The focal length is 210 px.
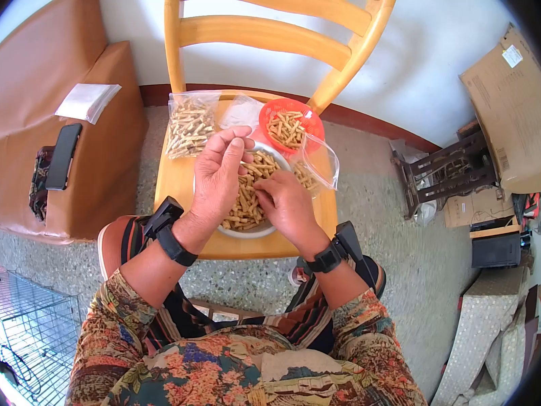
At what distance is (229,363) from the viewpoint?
0.21m

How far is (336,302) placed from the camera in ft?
1.03

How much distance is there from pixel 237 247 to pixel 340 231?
206 mm

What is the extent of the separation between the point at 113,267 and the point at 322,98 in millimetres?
603

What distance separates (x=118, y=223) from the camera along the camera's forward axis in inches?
11.05

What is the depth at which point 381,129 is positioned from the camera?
1.09 meters

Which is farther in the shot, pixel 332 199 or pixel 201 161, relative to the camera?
pixel 332 199

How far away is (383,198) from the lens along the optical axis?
43.27 inches

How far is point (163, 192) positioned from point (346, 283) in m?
0.39

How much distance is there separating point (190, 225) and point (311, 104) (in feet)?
1.59

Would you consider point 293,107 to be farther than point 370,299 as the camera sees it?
Yes

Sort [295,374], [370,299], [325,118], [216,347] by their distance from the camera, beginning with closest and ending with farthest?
1. [295,374]
2. [216,347]
3. [370,299]
4. [325,118]

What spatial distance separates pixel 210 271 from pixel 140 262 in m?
0.58

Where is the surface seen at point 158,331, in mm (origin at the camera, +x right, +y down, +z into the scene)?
(-198, 233, 283)

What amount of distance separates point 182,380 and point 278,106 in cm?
57.5

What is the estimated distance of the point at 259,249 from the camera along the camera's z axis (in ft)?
1.36

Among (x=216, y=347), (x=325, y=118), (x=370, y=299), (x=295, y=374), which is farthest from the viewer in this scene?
(x=325, y=118)

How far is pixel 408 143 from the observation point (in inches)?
47.79

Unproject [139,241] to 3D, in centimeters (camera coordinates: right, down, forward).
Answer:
(-21.6, 6.4, 29.0)

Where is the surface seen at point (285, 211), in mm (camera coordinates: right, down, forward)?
(24, 14, 330)

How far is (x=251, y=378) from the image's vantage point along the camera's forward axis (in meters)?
0.19

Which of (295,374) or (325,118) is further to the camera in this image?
(325,118)

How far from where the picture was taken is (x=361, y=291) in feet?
1.02
